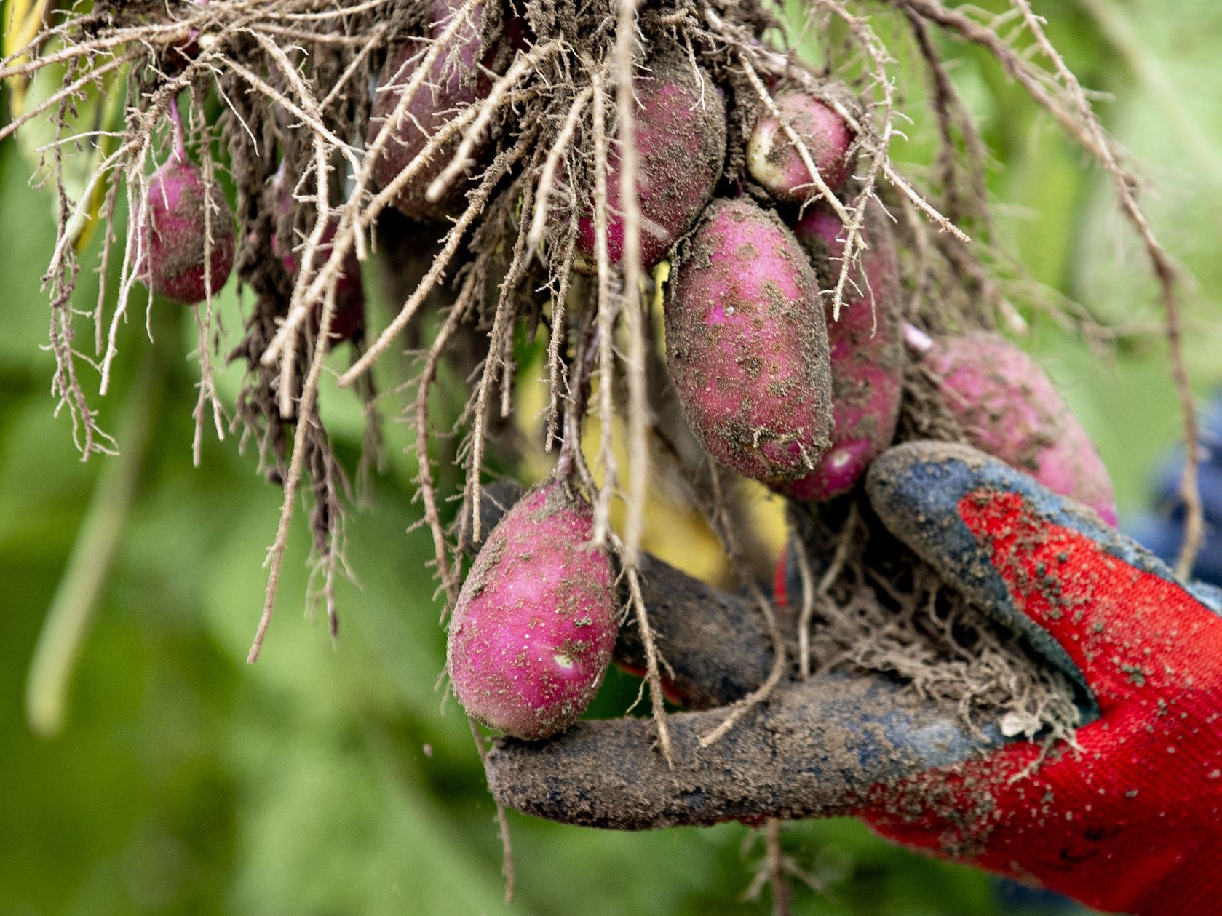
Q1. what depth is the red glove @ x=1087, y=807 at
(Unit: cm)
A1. Estimated at 34.2 cm.

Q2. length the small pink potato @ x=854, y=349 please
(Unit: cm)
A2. It measures roughly 5.8 cm.

